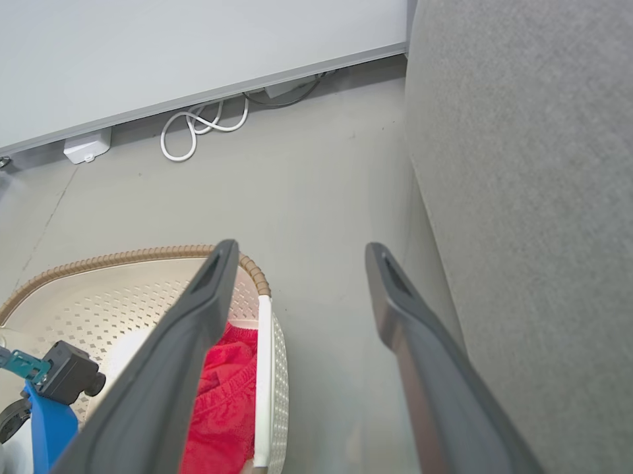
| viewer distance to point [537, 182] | 0.136 metres |
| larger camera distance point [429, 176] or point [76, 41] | point [76, 41] |
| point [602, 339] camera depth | 0.106 metres |
